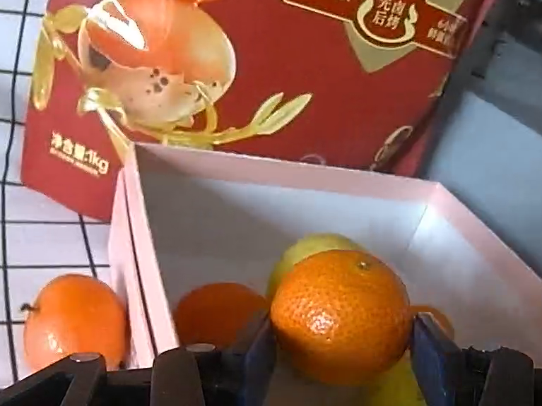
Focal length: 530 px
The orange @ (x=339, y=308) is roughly 3.6 centimetres across.
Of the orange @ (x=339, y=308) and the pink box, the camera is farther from the pink box.
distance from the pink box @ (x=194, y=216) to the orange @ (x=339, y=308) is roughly 15.9 centimetres
